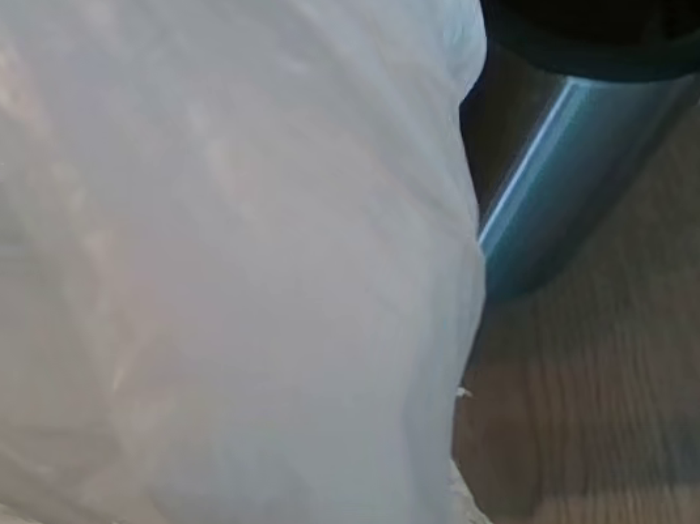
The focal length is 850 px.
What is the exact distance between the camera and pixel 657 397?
0.77 meters

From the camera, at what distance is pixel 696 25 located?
0.59 meters

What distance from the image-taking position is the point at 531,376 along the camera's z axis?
762 millimetres

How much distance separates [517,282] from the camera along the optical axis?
0.76 m

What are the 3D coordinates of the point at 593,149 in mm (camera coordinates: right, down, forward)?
(151, -71, 582)

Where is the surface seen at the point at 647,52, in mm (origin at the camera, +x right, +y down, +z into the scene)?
(161, -116, 516)

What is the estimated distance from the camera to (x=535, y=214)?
65.5 centimetres

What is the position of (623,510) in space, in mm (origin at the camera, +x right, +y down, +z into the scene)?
(216, 202, 725)

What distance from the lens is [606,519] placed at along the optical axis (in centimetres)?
71.9

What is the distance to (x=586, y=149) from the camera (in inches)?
22.88

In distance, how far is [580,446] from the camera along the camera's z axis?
74.2cm

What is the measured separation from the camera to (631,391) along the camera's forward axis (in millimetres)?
770
